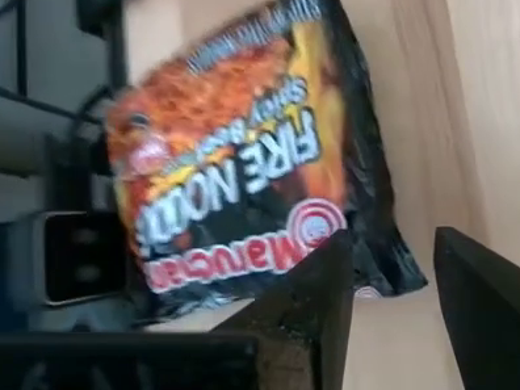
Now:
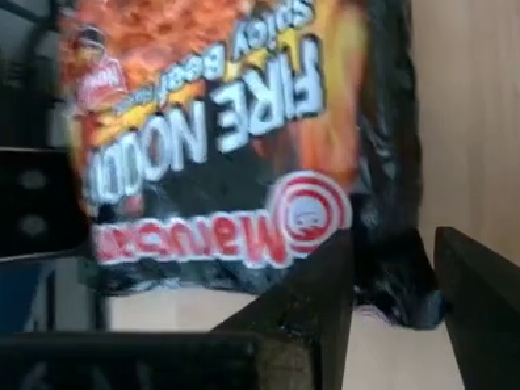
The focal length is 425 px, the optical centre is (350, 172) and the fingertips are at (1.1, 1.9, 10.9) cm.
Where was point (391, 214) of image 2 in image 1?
[374, 222]
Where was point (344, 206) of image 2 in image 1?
[341, 220]
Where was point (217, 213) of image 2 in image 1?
[249, 237]
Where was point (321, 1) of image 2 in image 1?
[311, 85]
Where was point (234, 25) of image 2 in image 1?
[251, 105]
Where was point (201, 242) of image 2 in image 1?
[238, 260]
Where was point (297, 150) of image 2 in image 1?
[304, 185]
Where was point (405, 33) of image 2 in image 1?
[368, 102]
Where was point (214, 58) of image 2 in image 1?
[238, 128]
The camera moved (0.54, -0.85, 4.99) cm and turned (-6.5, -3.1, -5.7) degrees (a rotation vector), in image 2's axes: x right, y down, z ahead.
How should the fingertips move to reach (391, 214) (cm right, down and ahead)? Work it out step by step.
Same point in image 1: (374, 222)
Lens distortion: small
Corrected for the turn = (374, 222) rotated by (6.5, 3.1, 5.7) degrees = (394, 177)
Parallax in y = 177 - 214 = -37 px
Pixels from centre = 177 - 172 = 5 px
Depth = (focal length · move down - pixels from centre · move ahead) / parallax = (425 · (-0.85) - 5 · 4.99) / (-37) = (-361.25 - 24.95) / (-37) = -386.2 / (-37) = 10.4 cm
Right of the camera = (x - centre x) · depth / focal length = (391 - 350) · 10.4 / 425 = 1.0 cm
Down from the camera = (y - centre y) · depth / focal length = (214 - 172) · 10.4 / 425 = 1.0 cm
Offset = (right, down, depth) - fingertips = (1.0, 1.0, 10.4) - (1.1, 1.9, 10.9) = (-0.1, -0.9, -0.5) cm
Between the fingers? yes
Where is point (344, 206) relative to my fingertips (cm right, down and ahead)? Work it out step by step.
Same point in image 1: (341, 220)
Lens distortion: small
Corrected for the turn = (341, 220) rotated by (6.5, 3.1, 5.7) degrees = (362, 172)
Parallax in y = 172 - 206 = -34 px
Pixels from centre = 172 - 172 = 0 px
Depth = (focal length · move down - pixels from centre · move ahead) / parallax = (425 · (-0.85) - 0 · 4.99) / (-34) = (-361.25 - 0) / (-34) = -361.25 / (-34) = 10.6 cm
Right of the camera = (x - centre x) · depth / focal length = (344 - 350) · 10.6 / 425 = -0.1 cm
Down from the camera = (y - centre y) · depth / focal length = (206 - 172) · 10.6 / 425 = 0.8 cm
Offset = (right, down, depth) - fingertips = (-0.1, 0.8, 10.6) - (1.1, 1.9, 10.9) = (-1.2, -1.1, -0.3) cm
Between the fingers? maybe
